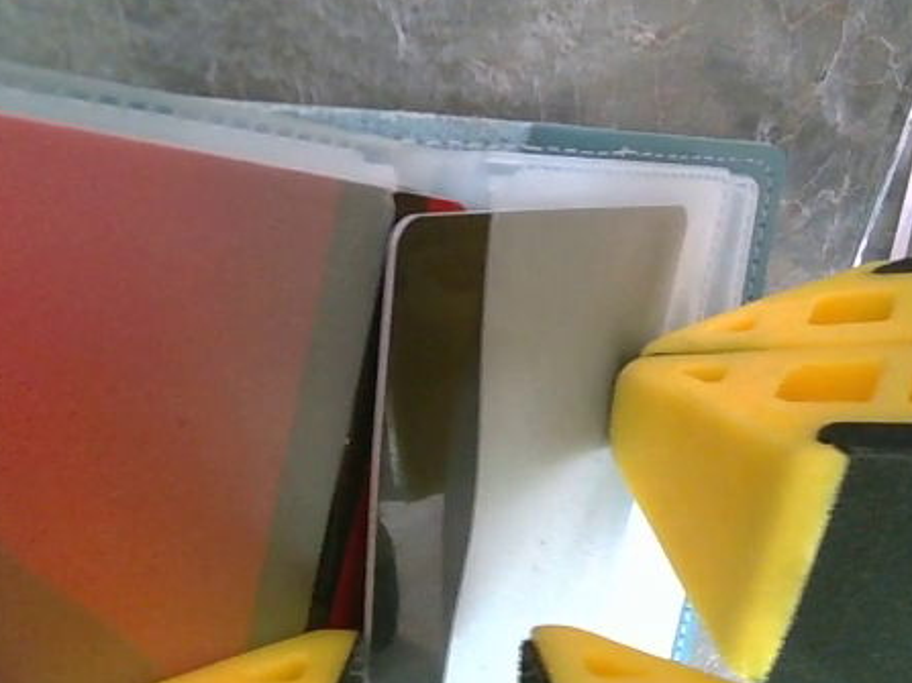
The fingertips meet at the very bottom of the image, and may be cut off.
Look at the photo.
Counting only the direction the gripper points, the silver card at (566, 384) is ahead of the jaw tips by 0.025 m.
Using the gripper's own axes, the move from the fingertips to the red card at (76, 384) is 0.028 m left, 0.044 m up and 0.015 m back.
The sideways and vertical offset from the gripper's axis to the silver card at (566, 384) is 0.016 m right and 0.024 m up.
